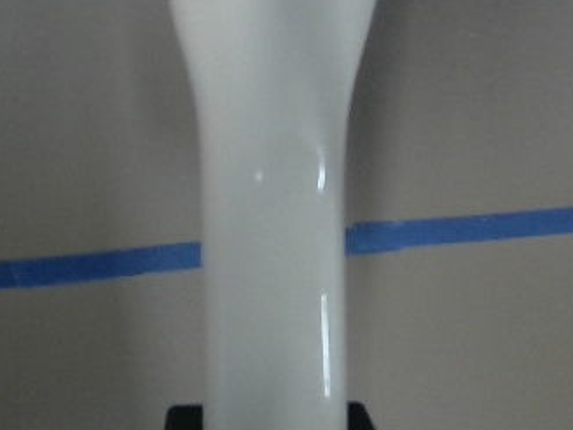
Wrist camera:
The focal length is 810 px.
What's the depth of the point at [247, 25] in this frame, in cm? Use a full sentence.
The point at [247, 25] lies at roughly 11.7 cm from the camera.
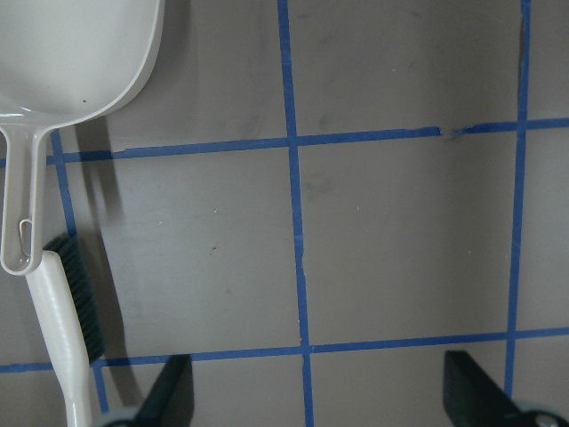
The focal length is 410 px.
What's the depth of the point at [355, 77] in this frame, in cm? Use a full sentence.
The point at [355, 77] lies at roughly 40.3 cm from the camera.
